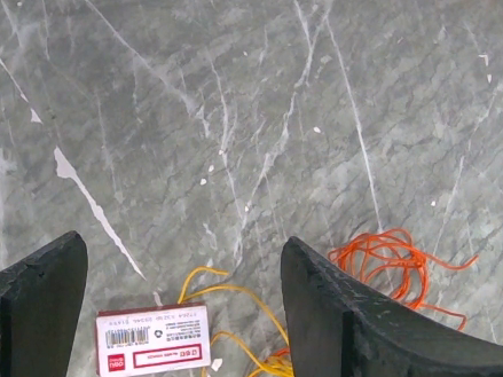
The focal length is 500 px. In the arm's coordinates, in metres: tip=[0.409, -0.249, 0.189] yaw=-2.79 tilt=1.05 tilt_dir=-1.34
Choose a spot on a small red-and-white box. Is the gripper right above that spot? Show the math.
Small red-and-white box: at (151, 338)
Where the gripper would land: (135, 252)
Error right in the image ≈ 0.010 m
Error up in the image ≈ -0.053 m
Image right, in the arm's axes = (cos(yaw), sin(yaw)) = (cos(-2.79), sin(-2.79)) = (-0.939, -0.344)
Image up, in the arm's axes = (-sin(yaw), cos(yaw)) = (0.344, -0.939)
Move = error right × image right + error up × image up = 0.010 × (-0.939, -0.344) + (-0.053) × (0.344, -0.939) = (-0.028, 0.046) m
New position = tip + move = (0.409, -0.249) + (-0.028, 0.046) = (0.381, -0.203) m
Distance to move = √((-0.028)² + 0.046²) = 0.054 m
Lined up (within 0.02 m)? 0.054 ≥ 0.02, so no
